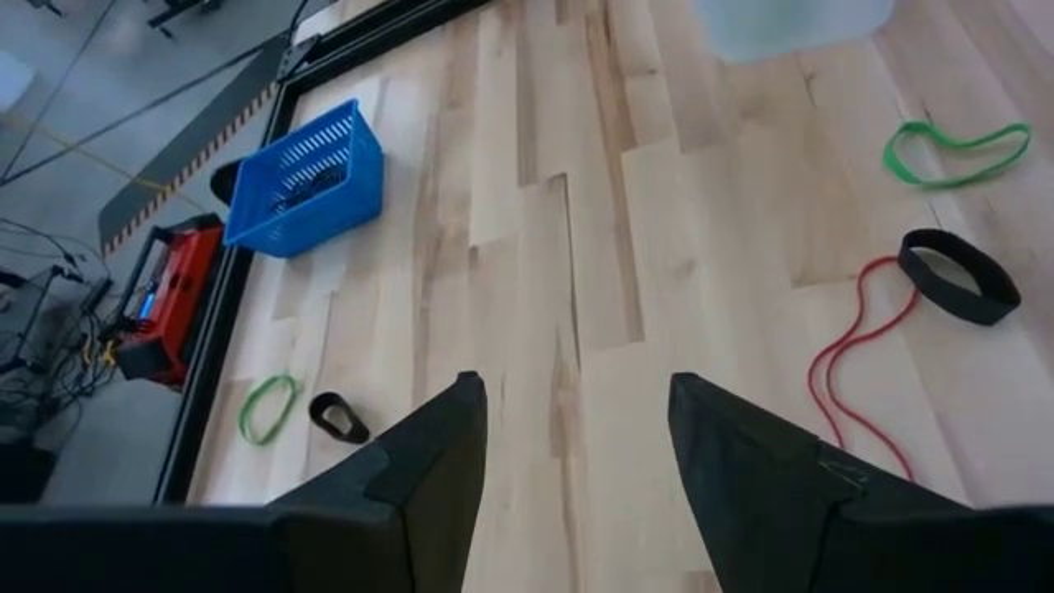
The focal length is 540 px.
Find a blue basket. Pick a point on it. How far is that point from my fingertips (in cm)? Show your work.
Where the fingertips would meet: pixel (581, 394), depth ≈ 11.0 cm
Blue basket: pixel (287, 216), depth ≈ 47.0 cm
Ahead = object depth - fingertip depth = 47.0 - 11.0 = 36.0 cm
Right of the fingertips ≈ -22.6 cm
Down from the fingertips ≈ -9.4 cm
Distance = sqrt(ahead^2 + right^2 + down^2) = sqrt(36.0^2 + (-22.6)^2 + (-9.4)^2) = 43.5 cm
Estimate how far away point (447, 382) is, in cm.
38.1
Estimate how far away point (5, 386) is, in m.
2.361
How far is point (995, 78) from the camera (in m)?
0.302
